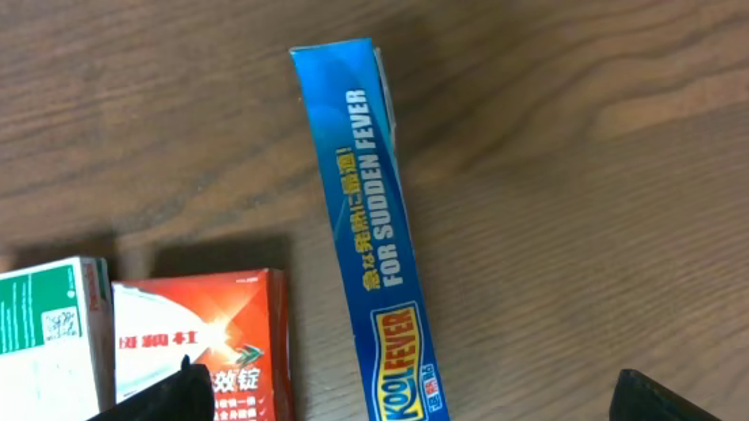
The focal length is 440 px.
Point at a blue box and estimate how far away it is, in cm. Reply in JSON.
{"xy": [348, 101], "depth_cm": 12.8}
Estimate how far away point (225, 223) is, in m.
0.225
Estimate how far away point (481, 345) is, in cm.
22.8
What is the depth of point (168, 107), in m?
0.228
